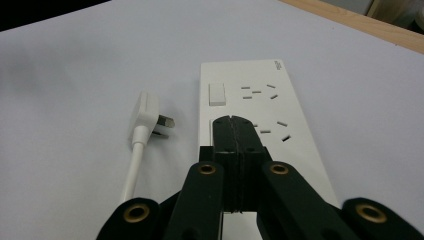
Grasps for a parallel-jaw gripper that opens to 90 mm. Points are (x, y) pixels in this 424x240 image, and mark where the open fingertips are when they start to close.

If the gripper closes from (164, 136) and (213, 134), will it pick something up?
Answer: No

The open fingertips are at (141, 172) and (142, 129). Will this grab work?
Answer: No

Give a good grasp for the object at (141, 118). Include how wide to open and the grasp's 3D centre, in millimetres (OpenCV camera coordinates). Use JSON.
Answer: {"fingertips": [[118, 148], [167, 151]], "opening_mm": 42, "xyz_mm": [-57, 24, 177]}

